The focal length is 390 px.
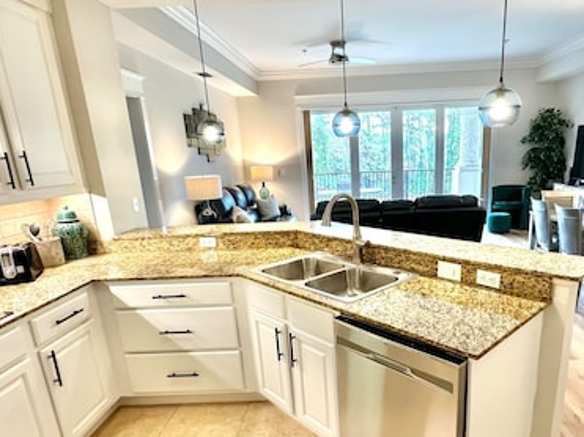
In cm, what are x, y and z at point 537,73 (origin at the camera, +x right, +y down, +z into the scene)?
(436, -253, 670)

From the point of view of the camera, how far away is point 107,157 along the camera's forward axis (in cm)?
276

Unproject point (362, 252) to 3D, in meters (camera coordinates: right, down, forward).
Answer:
(0.42, 0.20, 2.20)

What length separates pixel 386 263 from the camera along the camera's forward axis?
209 centimetres

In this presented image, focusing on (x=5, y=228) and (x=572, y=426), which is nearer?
(x=572, y=426)

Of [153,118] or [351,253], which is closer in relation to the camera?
[351,253]

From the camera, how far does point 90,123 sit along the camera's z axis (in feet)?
8.64

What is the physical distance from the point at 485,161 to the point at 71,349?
7.15m

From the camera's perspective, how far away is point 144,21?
12.0 ft

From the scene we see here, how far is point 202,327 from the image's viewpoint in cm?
230

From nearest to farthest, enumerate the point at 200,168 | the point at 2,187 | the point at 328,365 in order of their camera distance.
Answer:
1. the point at 328,365
2. the point at 2,187
3. the point at 200,168

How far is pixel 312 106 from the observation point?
760 cm

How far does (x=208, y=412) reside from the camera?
238 centimetres

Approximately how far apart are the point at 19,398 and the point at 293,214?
19.9 feet

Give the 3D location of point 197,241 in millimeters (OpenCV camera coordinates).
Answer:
(-625, 184, 2870)

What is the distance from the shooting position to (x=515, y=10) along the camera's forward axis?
4333mm

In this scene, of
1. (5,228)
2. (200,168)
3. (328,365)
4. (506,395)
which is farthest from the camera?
(200,168)

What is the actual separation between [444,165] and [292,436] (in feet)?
21.1

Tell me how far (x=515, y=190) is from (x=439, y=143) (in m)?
1.63

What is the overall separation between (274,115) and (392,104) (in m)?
2.20

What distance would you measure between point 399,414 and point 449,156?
6809 mm

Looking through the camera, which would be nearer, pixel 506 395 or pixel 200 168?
pixel 506 395

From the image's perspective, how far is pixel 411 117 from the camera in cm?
738
